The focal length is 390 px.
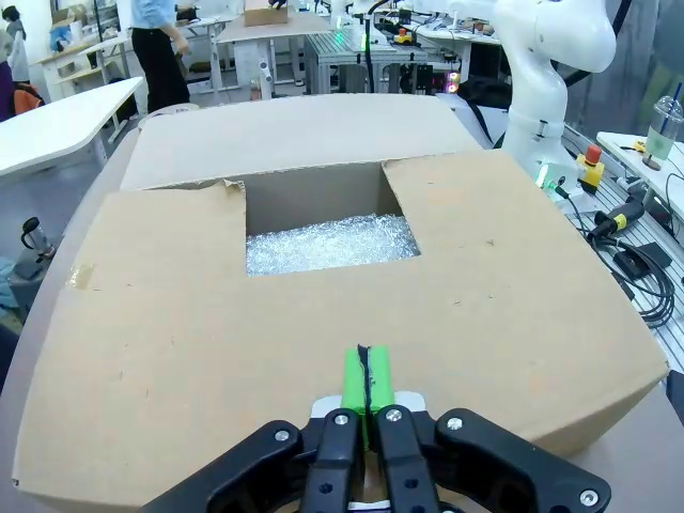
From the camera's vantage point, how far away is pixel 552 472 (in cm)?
7.2

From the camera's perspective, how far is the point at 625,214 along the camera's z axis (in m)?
0.63

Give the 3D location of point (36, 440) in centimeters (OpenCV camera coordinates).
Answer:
(-14.0, 8.3, 12.4)

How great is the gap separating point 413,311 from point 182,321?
0.391 feet

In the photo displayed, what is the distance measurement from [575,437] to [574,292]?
0.276 ft

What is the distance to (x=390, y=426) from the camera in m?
0.10

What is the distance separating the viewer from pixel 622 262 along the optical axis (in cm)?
56.7

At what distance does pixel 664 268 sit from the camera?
0.56 meters

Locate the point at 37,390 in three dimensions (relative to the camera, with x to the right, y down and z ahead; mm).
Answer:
(-155, 67, 147)

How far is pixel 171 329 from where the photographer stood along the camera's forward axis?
0.18 metres

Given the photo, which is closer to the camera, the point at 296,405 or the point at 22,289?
the point at 296,405

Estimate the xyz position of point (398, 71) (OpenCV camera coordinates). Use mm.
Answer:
(339, -1100, 2047)

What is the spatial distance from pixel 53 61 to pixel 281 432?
4310mm

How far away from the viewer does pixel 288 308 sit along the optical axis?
19.6 cm

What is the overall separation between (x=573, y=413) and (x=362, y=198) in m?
0.25

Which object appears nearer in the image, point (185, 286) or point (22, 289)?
point (185, 286)

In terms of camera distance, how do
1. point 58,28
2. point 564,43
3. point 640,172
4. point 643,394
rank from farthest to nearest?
1. point 58,28
2. point 640,172
3. point 564,43
4. point 643,394

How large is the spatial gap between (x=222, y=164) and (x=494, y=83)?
76.36 inches

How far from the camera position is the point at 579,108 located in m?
2.79

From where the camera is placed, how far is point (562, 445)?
0.17 meters

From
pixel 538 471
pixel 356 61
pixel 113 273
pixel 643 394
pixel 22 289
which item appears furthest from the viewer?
pixel 356 61

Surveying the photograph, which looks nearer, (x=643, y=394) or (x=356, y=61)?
(x=643, y=394)

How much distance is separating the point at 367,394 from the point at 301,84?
4.02 m
